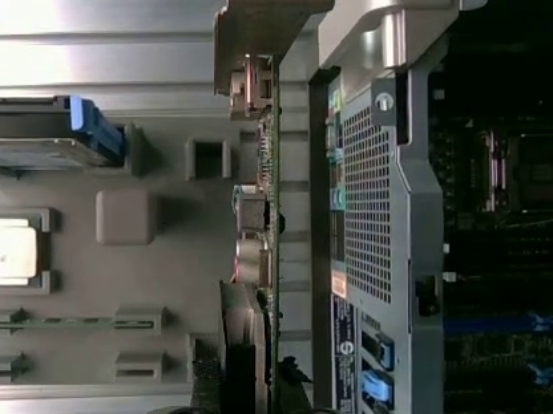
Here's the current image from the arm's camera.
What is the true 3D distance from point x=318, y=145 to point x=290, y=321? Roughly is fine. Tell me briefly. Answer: Approximately 14 centimetres.
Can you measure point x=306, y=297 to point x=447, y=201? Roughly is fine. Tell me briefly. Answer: Straight line: 13 centimetres.
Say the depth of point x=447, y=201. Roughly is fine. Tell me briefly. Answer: Maybe 42 centimetres.
